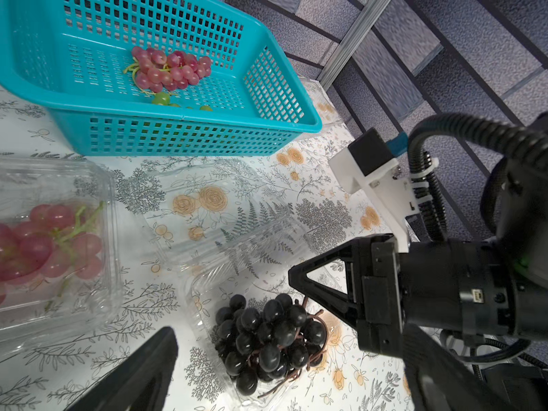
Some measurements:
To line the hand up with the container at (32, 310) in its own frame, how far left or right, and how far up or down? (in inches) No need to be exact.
Go 8 inches to the left and 3 inches down.

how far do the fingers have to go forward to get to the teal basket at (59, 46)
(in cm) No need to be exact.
Around 30 centimeters forward.

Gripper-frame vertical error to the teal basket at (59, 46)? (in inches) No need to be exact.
Shift 5 inches up.

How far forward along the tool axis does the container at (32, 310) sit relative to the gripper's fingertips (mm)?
That'd be 67 millimeters.

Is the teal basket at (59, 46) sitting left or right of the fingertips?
Left for the teal basket at (59, 46).

